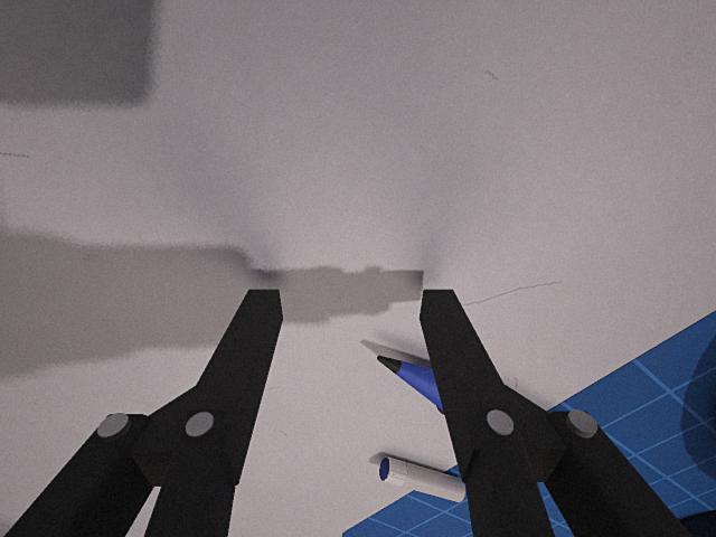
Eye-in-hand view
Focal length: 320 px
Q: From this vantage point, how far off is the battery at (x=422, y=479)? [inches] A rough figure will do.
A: 6
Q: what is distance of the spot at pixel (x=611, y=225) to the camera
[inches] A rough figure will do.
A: 4
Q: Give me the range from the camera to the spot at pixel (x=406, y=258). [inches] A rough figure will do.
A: 4
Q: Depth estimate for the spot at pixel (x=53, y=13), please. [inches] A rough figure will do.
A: 3
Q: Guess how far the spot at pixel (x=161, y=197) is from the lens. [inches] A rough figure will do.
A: 4
